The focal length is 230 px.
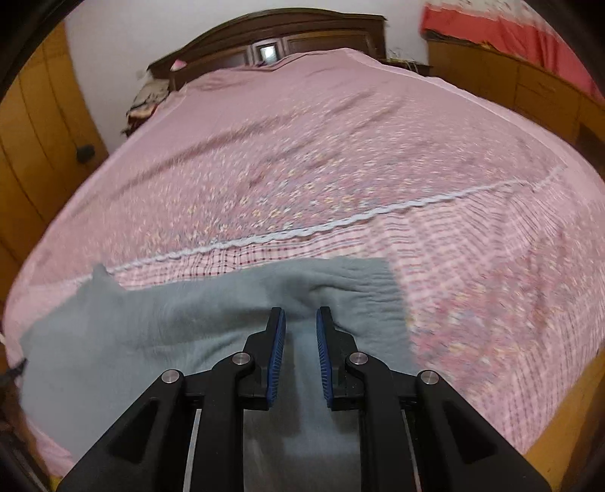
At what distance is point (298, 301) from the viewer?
0.445ft

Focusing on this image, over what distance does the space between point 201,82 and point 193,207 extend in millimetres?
1675

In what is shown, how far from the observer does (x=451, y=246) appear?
0.460 feet

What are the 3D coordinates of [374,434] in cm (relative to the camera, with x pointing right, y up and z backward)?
(1.9, -4.7, -4.5)

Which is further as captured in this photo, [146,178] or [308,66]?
[308,66]

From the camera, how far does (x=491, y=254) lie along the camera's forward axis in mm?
126

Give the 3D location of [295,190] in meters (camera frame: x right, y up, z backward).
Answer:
(-0.005, 0.059, -0.212)

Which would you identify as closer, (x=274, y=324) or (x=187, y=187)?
(x=274, y=324)

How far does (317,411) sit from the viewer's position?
0.327ft

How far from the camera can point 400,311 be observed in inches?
4.82

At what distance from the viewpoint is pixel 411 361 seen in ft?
0.343

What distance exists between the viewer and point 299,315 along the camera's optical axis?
0.133 m

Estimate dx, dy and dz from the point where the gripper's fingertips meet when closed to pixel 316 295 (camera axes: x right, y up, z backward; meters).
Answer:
(0.008, 0.012, -0.006)

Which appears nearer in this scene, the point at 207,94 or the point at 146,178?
the point at 146,178

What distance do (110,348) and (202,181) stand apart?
0.212 m

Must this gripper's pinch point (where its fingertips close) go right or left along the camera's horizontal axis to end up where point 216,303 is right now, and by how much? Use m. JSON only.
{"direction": "left", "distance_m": 0.054}

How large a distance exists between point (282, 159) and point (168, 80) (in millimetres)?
2190

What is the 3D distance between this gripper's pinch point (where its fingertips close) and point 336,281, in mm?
29

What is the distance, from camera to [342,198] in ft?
0.632

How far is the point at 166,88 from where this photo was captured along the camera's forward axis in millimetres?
1431

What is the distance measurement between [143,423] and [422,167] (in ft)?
0.879

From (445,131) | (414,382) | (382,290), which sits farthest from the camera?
(445,131)

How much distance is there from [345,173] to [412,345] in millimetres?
165

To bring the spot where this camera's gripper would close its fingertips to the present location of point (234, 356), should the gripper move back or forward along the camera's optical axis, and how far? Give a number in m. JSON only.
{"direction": "back", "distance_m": 0.051}

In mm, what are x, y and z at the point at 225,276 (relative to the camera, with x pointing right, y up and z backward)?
(-51, -15, -155)

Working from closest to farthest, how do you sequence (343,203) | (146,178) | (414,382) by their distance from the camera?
(414,382)
(343,203)
(146,178)

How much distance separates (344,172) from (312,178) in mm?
31
